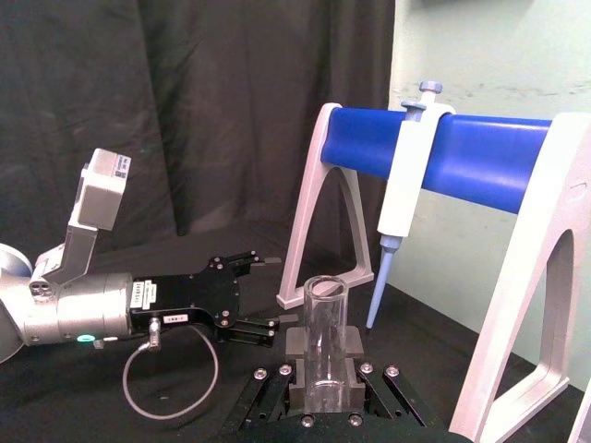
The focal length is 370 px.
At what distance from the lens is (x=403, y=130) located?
1.036ft

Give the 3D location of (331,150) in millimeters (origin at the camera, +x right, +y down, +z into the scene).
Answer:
(45, -88, 449)

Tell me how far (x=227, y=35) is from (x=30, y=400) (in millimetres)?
617

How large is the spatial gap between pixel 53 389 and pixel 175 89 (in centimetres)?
50.0

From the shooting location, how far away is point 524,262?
0.253 metres

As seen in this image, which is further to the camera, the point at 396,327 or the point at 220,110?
the point at 220,110

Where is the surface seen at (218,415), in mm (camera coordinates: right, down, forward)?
(-75, 188, 351)

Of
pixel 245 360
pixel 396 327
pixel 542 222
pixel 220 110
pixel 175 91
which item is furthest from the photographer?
pixel 220 110

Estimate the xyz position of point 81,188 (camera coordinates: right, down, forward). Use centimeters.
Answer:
(-13.4, -2.1, 22.7)

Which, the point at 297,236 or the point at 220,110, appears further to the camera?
the point at 220,110

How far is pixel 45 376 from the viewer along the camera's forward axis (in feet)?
1.306

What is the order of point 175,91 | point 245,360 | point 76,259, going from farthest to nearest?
point 175,91 > point 245,360 > point 76,259

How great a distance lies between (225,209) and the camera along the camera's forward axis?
0.790m

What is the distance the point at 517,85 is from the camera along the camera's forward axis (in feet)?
2.018

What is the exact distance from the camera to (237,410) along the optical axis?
0.116 m

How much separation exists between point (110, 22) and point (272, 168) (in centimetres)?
38.7

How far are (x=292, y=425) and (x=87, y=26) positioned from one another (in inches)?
25.80

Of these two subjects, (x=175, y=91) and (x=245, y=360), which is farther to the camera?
(x=175, y=91)

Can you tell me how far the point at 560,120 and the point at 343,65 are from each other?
0.580 meters

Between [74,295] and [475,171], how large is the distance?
341mm

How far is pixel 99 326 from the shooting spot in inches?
11.82

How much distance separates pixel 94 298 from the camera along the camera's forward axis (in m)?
0.299

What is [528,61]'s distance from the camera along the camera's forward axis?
0.593 meters
